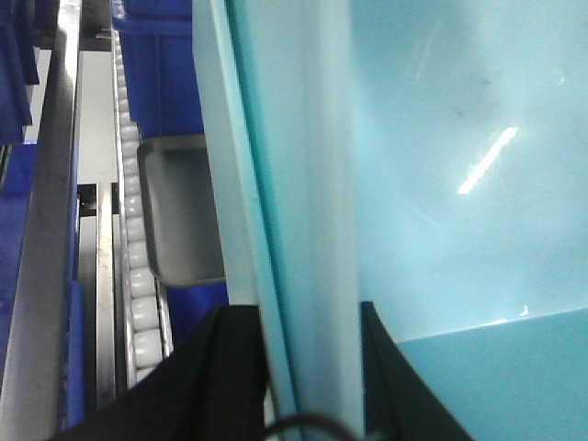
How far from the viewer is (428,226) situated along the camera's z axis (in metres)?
0.228

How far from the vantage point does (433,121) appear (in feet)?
0.742

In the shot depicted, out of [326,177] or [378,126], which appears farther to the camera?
[378,126]

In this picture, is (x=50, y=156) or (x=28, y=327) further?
(x=50, y=156)

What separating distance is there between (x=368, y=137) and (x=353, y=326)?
0.557ft

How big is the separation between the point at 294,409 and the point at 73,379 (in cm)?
33.7

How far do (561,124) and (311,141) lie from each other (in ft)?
0.689

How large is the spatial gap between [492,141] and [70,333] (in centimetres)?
34.9

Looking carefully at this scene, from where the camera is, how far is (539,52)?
0.231 metres

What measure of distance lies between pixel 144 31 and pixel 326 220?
1.547 feet

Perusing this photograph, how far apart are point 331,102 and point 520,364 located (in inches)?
8.09

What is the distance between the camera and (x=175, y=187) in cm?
54.7

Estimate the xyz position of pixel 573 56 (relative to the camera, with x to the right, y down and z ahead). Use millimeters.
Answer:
(147, -73, 231)

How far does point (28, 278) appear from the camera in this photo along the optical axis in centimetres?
39.3

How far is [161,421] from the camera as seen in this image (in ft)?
0.221

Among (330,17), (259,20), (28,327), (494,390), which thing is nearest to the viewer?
(330,17)

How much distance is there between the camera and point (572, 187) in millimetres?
235

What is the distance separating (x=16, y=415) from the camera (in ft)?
1.015

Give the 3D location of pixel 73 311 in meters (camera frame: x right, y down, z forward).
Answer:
(-0.182, 0.096, 0.394)

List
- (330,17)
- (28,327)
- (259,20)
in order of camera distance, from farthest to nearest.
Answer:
(28,327) > (259,20) > (330,17)

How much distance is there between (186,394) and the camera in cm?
7.4

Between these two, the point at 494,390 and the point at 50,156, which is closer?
the point at 494,390

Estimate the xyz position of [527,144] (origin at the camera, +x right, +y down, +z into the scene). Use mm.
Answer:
(124, -28, 232)
